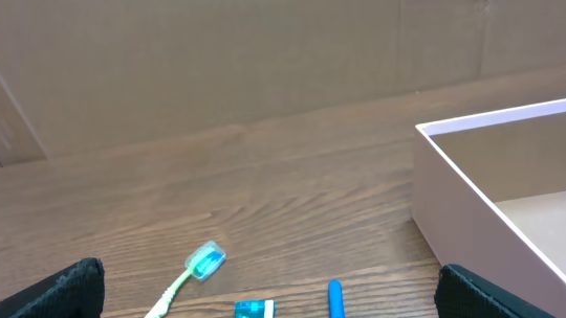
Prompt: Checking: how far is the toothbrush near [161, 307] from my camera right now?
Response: The camera is 28.8 cm from the toothbrush near [161, 307].

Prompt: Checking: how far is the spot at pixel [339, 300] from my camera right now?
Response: The camera is 26.5 cm from the spot at pixel [339, 300].

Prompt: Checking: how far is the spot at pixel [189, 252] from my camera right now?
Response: The camera is 35.3 cm from the spot at pixel [189, 252].

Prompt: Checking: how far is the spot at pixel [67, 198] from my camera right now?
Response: The camera is 48.8 cm from the spot at pixel [67, 198].

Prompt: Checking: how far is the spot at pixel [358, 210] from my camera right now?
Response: The camera is 36.7 cm from the spot at pixel [358, 210].

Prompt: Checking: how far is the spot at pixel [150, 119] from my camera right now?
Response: The camera is 59.9 cm from the spot at pixel [150, 119].

